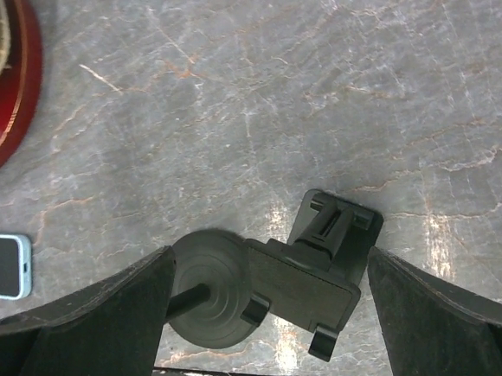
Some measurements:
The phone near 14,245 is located 0.386m from the end effector's fingertips.
